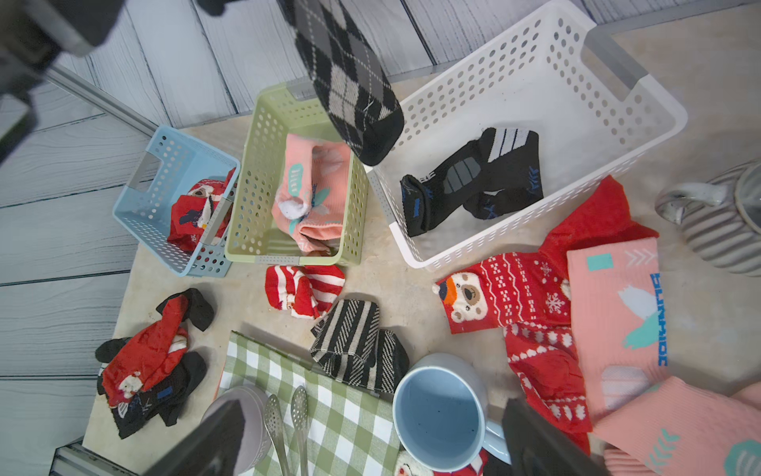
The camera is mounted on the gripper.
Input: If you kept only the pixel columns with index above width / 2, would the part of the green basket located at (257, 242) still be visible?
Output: no
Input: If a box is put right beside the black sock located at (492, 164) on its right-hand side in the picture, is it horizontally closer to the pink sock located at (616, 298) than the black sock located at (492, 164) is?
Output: yes
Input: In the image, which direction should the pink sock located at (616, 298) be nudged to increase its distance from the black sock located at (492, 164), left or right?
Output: right
